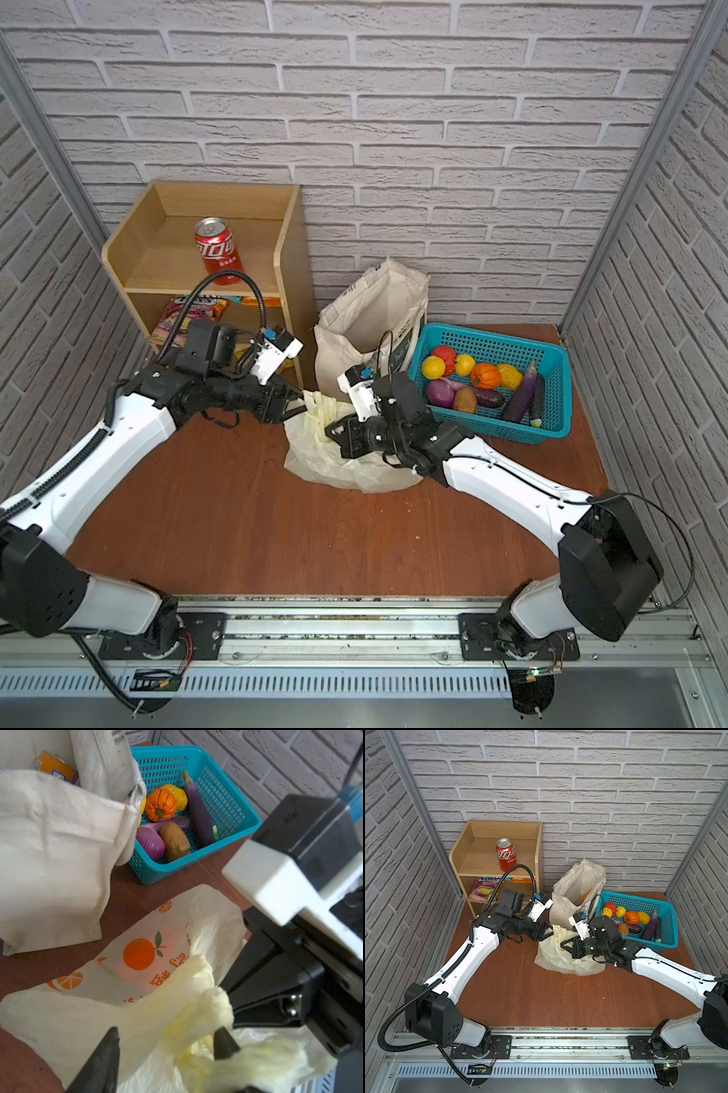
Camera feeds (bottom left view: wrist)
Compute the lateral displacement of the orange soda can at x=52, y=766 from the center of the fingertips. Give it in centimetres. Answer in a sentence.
For the fingers to line up with the orange soda can at x=52, y=766, the hand should shift 17.4cm left.
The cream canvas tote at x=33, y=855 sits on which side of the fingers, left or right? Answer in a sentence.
With respect to the fingers, the cream canvas tote at x=33, y=855 is located on the left.
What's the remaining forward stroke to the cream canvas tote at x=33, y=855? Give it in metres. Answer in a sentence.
Along the gripper's pointing direction, the cream canvas tote at x=33, y=855 lies ahead of the fingertips by 0.119m.
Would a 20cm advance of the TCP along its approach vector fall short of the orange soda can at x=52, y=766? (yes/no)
yes
